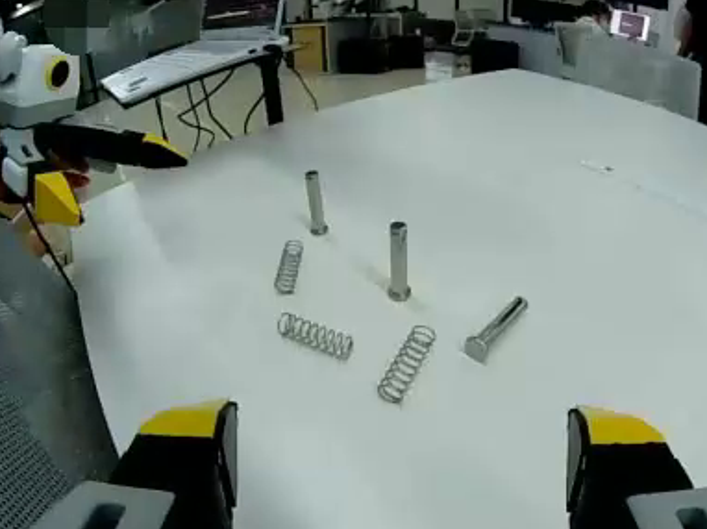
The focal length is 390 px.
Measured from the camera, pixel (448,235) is 339 millimetres away.
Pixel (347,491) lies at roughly 173 millimetres from the camera.
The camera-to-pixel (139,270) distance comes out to 335 millimetres.
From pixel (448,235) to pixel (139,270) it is 291 millimetres.
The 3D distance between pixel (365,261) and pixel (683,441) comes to 271 millimetres.
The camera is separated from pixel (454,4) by 4581 millimetres.
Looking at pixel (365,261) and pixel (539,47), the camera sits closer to pixel (365,261).
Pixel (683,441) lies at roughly 152 millimetres from the camera.
